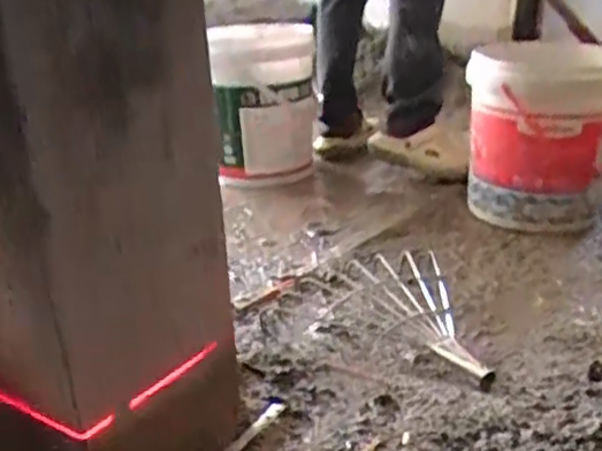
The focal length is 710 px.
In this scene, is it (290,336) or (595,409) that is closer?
(595,409)

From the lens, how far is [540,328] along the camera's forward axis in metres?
1.093

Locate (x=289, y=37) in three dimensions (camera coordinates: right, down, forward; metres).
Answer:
(-0.029, -0.478, 1.801)

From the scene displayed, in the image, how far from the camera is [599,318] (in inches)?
43.08

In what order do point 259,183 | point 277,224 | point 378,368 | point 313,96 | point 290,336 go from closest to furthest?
point 378,368
point 290,336
point 277,224
point 259,183
point 313,96

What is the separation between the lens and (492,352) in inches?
40.09

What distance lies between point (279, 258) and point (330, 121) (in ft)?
2.996

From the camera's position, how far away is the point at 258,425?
868 millimetres

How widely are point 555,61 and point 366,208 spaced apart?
502mm

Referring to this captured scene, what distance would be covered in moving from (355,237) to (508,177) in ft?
1.065

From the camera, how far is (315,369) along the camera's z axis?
0.981 m

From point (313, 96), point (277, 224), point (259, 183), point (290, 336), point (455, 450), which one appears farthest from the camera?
point (313, 96)

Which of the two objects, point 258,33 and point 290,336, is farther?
point 258,33

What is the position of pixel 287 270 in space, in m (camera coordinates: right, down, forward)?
(-0.025, 0.083, 1.301)

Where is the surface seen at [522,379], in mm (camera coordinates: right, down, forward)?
(296, 206, 945)

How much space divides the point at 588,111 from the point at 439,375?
678mm

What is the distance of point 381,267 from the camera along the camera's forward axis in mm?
1238

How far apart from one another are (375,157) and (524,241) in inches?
20.36

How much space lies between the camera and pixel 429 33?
1709mm

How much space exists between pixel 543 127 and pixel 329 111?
38.27 inches

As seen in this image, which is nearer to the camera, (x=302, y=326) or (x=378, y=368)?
(x=378, y=368)

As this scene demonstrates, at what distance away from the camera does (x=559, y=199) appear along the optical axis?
138.1cm

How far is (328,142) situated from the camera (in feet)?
6.705
